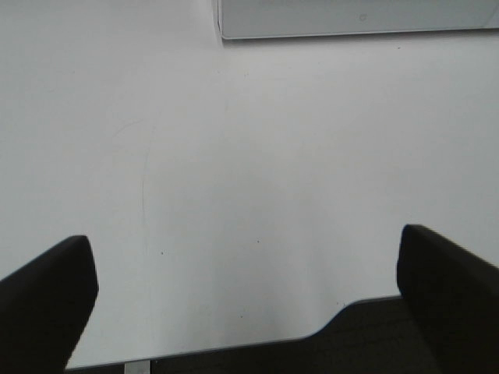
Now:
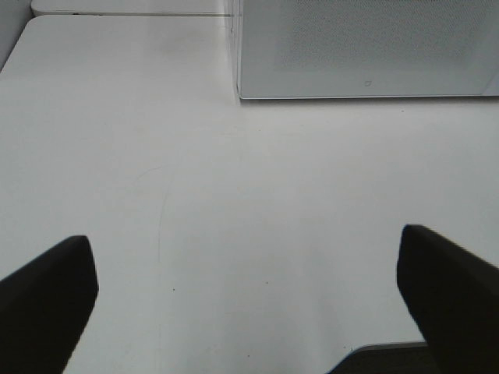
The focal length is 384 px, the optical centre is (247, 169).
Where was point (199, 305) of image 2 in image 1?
[189, 267]
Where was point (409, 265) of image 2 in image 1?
on the gripper
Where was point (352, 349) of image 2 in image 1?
[344, 304]
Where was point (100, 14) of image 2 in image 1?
out of view
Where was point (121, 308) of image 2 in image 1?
[107, 275]
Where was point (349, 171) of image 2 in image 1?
[342, 118]
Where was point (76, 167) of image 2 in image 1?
[44, 123]
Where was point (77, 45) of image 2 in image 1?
out of view
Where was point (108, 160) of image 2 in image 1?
[80, 114]
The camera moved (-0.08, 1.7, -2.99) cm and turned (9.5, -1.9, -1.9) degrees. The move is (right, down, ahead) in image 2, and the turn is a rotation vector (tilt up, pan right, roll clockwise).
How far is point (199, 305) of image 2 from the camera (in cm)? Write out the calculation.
Match in image 1: (189, 267)
Lens distortion: small
Corrected for the turn = (189, 267) rotated by (-9.5, 1.9, 1.9) degrees = (195, 336)
Shift in y = 336 − 305 = 31 px
Pixels from centre = 336 − 169 = 167 px
Depth = (focal length × move down − pixels from centre × move ahead) ÷ shift = (384 × 1.7 − 167 × (-2.99)) ÷ 31 = (652.8 − (-499.33)) ÷ 31 = 1152.13 ÷ 31 = 37.2 cm
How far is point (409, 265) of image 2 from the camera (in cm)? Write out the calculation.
Match in image 1: it moves with the camera, so can't triangulate
Estimated depth ≈ 11.4 cm
